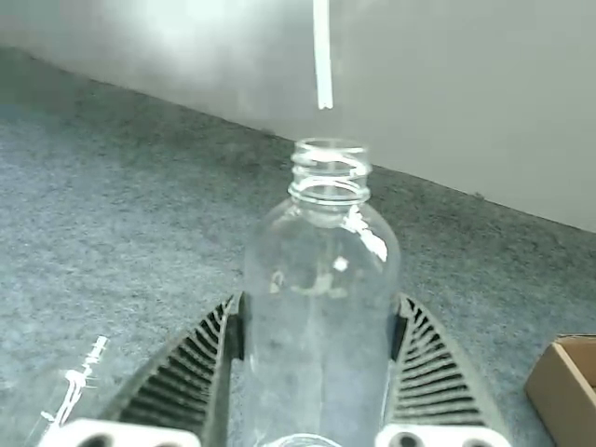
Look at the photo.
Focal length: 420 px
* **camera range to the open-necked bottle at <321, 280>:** 130 mm
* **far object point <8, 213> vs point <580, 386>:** point <8, 213>
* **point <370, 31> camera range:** 405 mm
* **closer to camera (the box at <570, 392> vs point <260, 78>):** the box at <570, 392>
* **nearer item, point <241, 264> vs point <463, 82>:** point <241, 264>
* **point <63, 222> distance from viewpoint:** 317 mm
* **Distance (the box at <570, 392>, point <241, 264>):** 210 mm
